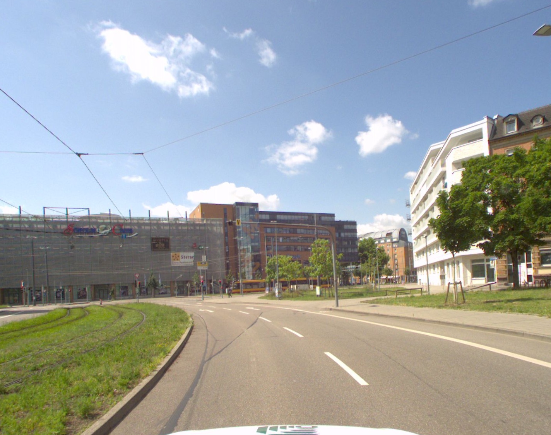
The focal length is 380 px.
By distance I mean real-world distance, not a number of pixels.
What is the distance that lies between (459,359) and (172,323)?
43.0 ft

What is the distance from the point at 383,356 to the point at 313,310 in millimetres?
17482

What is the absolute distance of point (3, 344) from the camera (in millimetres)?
11672

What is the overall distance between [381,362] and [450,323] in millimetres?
6835

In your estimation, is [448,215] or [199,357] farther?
[448,215]

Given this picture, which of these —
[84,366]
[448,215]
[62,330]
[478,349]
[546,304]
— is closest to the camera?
[84,366]

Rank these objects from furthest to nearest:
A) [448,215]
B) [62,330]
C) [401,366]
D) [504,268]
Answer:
[504,268]
[448,215]
[62,330]
[401,366]

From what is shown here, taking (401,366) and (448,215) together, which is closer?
(401,366)

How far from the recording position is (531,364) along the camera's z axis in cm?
626

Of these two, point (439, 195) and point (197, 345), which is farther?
point (439, 195)

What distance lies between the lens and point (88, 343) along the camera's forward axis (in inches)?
444

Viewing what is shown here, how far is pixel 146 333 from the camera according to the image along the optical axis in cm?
1237

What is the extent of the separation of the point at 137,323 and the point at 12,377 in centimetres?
1168

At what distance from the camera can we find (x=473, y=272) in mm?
44040

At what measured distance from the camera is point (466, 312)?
14.8m

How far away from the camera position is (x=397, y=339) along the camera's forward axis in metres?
10.0

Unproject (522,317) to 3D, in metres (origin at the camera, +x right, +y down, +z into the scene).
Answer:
(8.20, 3.25, 11.91)

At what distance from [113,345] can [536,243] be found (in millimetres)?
34670

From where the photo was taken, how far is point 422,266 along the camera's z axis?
75.4 meters

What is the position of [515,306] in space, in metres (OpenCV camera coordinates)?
(10.01, 3.65, 15.06)

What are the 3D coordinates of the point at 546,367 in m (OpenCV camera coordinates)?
(4.58, 2.50, 5.92)

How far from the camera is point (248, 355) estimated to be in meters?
8.27

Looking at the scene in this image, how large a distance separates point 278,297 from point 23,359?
33.5 metres
